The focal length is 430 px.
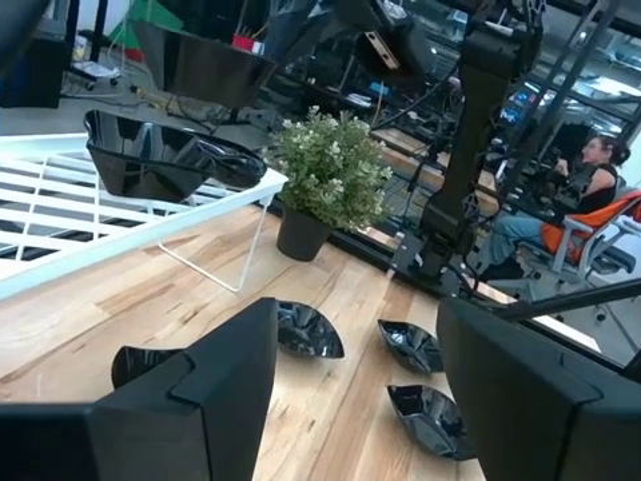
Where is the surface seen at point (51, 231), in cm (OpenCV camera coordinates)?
(-15.7, -0.5, 25.1)

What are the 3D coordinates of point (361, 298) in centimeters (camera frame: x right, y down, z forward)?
(6.0, 8.6, 64.0)

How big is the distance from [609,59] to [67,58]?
4388 mm

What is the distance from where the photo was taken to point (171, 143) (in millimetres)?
365

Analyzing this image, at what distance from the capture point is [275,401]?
39.9 cm

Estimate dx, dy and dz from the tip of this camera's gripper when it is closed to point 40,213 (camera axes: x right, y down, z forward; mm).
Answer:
(-182, -37, 155)

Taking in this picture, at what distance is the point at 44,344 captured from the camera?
0.36 meters

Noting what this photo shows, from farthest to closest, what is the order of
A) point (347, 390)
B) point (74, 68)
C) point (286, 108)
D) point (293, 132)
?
point (286, 108) > point (74, 68) > point (293, 132) > point (347, 390)

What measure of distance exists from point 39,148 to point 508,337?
1.192 feet

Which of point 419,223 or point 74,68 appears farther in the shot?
point 74,68

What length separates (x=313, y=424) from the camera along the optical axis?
392mm

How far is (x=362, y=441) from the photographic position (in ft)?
1.30

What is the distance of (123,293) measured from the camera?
1.480 feet

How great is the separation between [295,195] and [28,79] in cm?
326.9

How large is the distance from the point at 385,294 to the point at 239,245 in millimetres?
239

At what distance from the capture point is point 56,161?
33.1 centimetres

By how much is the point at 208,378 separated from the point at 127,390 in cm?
1.1

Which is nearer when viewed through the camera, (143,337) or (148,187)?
(148,187)

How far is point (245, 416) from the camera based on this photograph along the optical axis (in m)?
0.08

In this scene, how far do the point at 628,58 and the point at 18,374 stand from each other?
15.303 feet

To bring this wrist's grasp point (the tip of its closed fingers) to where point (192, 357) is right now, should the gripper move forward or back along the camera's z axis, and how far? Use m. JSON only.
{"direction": "back", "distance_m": 0.037}

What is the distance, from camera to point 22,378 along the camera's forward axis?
32.2cm

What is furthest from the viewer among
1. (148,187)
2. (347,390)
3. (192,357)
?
(347,390)

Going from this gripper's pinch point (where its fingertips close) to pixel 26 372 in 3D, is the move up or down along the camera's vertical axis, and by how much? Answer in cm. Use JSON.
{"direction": "down", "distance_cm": 8.1}

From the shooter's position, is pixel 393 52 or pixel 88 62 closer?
pixel 393 52

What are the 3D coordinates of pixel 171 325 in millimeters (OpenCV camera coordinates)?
(-151, 86, 437)

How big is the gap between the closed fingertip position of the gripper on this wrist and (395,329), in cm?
46.0
